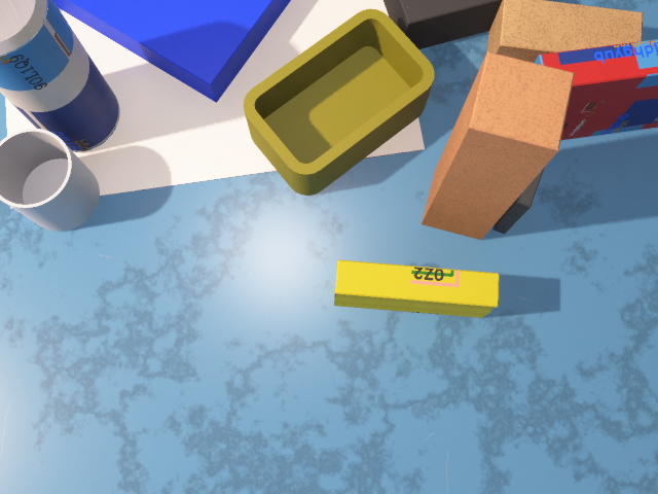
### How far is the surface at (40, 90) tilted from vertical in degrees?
0

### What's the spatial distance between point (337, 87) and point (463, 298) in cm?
17

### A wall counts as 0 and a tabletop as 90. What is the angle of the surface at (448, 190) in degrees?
0

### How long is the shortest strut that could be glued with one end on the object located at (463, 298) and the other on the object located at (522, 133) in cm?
3

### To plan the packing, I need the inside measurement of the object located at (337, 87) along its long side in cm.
10

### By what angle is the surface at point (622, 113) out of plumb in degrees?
0

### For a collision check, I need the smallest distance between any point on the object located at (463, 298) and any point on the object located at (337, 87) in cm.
6

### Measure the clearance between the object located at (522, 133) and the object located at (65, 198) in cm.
21

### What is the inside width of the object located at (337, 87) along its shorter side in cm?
5

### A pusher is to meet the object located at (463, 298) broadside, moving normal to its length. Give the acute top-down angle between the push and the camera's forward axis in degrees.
5

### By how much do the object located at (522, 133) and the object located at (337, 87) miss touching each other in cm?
4

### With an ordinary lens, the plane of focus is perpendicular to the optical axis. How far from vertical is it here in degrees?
76

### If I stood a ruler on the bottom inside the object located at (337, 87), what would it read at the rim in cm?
3

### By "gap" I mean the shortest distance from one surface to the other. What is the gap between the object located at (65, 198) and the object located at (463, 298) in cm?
16

